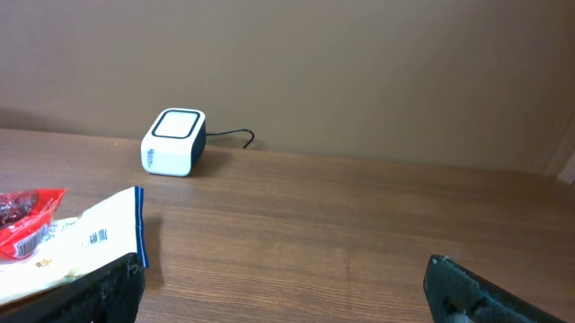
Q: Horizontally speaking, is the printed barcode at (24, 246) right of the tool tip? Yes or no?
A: no
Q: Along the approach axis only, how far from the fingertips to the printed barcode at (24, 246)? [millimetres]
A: about 144 millimetres
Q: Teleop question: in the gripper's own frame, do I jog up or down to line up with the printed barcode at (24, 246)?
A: down
